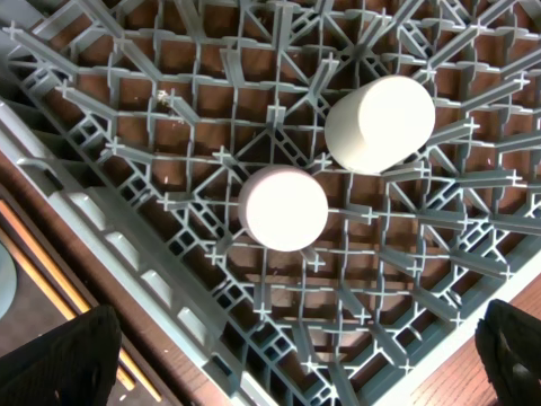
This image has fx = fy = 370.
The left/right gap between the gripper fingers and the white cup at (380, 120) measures 6.0cm to the right.
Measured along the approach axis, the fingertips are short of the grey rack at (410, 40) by 30.5cm.
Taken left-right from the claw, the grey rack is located 10.9cm to the right.
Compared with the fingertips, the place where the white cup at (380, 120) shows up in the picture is higher.
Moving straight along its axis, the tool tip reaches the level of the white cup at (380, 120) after 18.7cm.
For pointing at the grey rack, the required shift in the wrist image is up.
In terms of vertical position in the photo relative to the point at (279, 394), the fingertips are further up.
